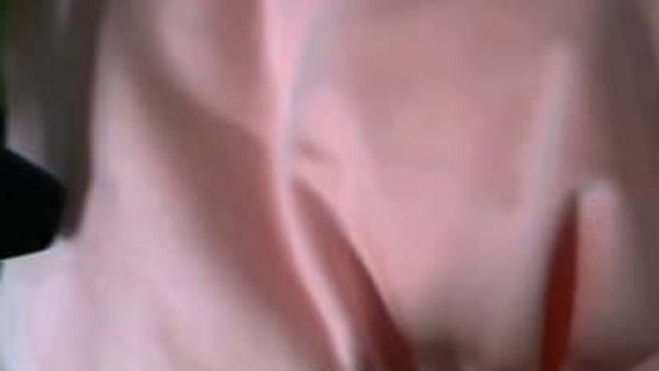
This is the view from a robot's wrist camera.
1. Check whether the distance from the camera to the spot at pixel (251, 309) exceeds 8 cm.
Yes.
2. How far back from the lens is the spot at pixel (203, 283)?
13.2 cm from the camera.
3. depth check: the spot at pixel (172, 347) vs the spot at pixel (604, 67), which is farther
That's the spot at pixel (172, 347).
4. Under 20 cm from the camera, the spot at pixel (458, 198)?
Yes.
